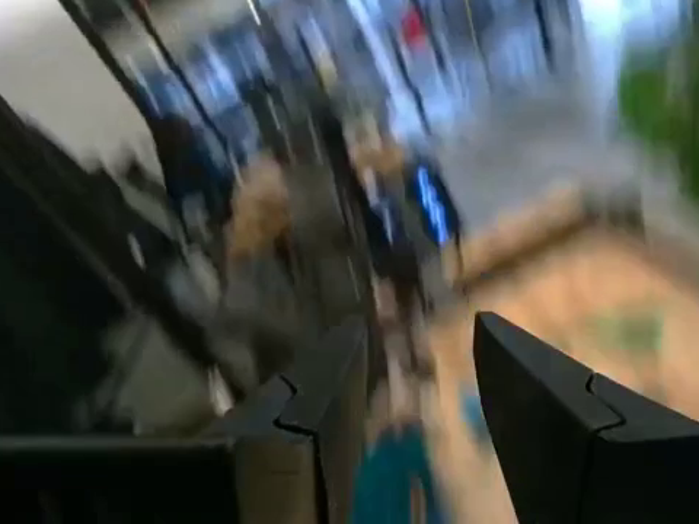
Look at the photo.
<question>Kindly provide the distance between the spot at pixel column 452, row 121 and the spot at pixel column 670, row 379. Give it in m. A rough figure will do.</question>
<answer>about 3.88 meters</answer>
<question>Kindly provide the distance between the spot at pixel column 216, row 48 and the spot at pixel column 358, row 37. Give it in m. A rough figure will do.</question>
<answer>about 1.22 meters</answer>
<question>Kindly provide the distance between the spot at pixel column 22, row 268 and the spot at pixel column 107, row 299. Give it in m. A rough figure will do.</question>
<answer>about 0.52 meters</answer>
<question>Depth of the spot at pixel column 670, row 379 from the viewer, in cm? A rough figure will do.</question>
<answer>about 53 centimeters</answer>
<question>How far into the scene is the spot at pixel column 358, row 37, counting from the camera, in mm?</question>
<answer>about 4186 millimeters</answer>
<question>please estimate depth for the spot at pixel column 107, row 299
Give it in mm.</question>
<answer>about 3380 millimeters</answer>
